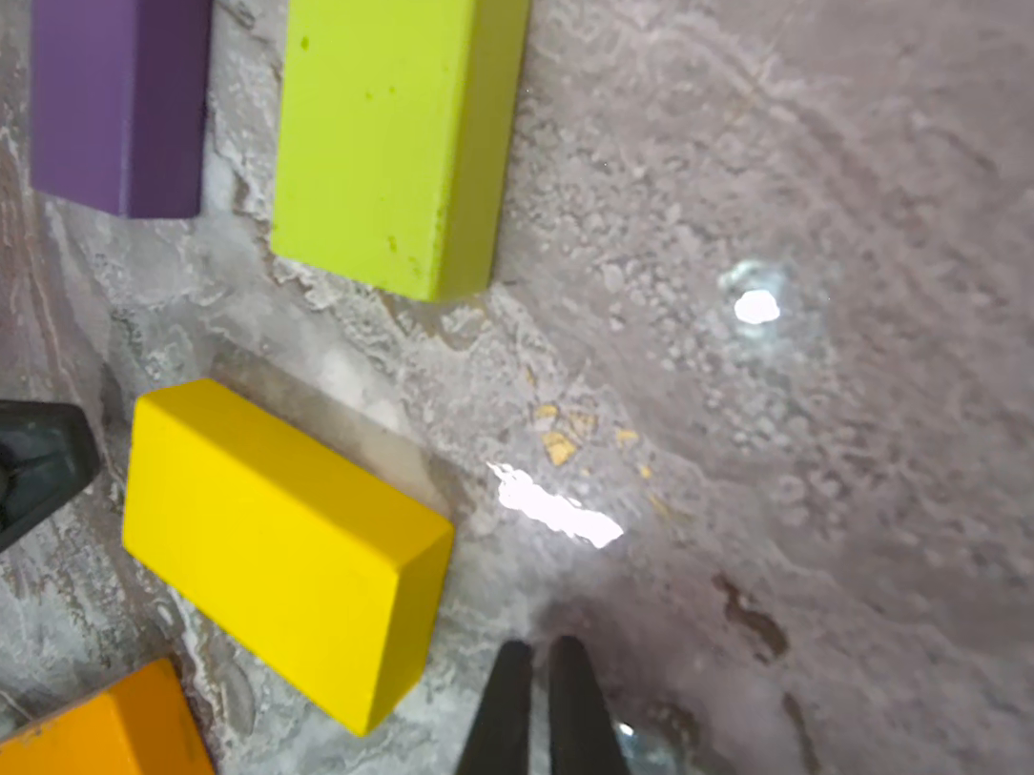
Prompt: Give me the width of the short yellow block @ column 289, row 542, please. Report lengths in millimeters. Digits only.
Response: 34

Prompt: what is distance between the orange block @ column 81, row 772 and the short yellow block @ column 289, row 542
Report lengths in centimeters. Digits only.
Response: 9.4

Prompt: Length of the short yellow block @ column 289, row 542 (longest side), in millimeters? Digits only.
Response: 62

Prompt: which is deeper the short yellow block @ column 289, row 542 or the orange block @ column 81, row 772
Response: orange block

